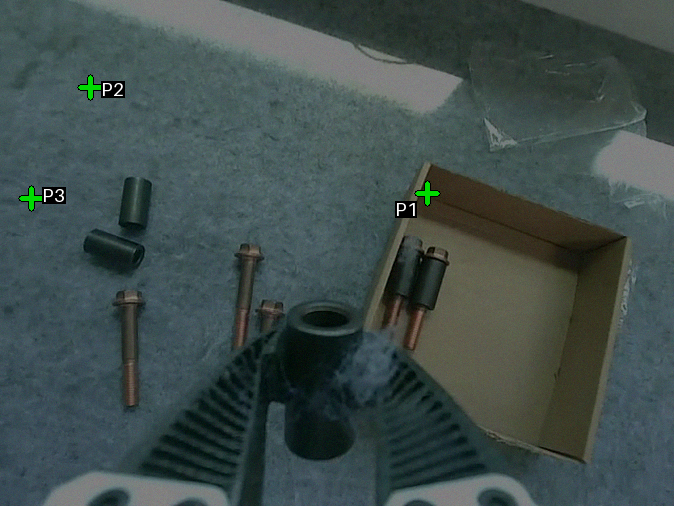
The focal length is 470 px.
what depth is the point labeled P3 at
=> Approx. 13.2 inches.
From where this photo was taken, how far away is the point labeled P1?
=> Approx. 14.2 inches.
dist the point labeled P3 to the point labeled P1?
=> Approx. 11.2 inches.
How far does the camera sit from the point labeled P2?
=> Approx. 14.3 inches.
